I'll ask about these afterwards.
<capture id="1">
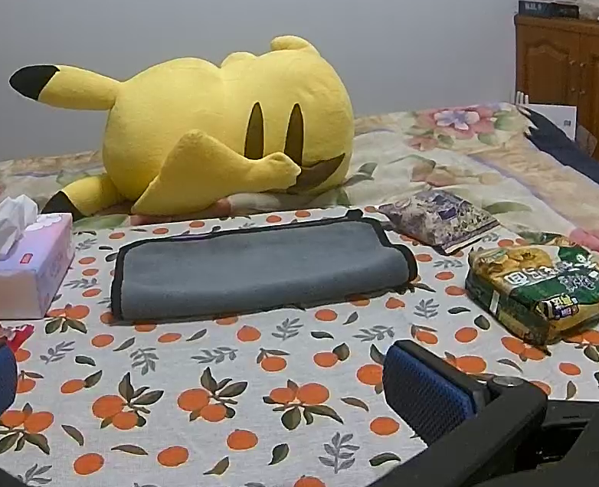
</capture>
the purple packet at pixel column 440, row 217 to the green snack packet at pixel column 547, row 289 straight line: 21.6 cm
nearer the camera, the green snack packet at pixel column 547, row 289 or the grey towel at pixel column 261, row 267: the green snack packet
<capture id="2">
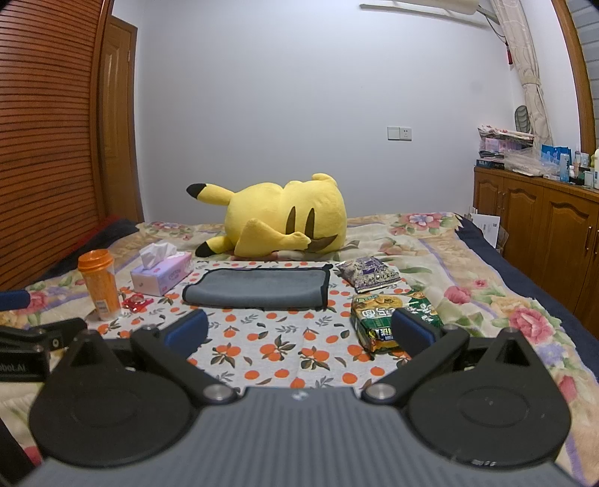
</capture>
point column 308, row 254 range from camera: 86.0 cm
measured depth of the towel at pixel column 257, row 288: 58.4 cm
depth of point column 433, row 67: 151.1 cm
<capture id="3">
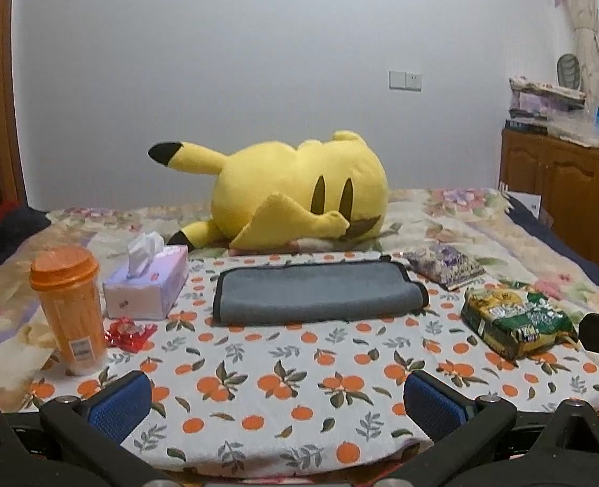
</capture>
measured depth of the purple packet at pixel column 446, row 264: 64.9 cm
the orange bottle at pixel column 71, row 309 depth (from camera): 36.1 cm
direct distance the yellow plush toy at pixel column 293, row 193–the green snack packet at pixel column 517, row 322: 51.2 cm
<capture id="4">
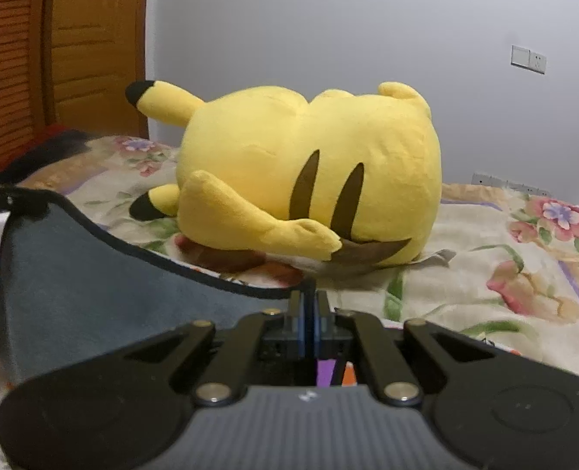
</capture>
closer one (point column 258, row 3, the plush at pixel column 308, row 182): the plush at pixel column 308, row 182
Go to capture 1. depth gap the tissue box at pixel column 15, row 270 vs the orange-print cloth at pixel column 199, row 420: 9.8 cm
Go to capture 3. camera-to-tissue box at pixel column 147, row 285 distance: 50.4 cm
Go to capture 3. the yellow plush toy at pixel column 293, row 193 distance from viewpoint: 81.0 cm
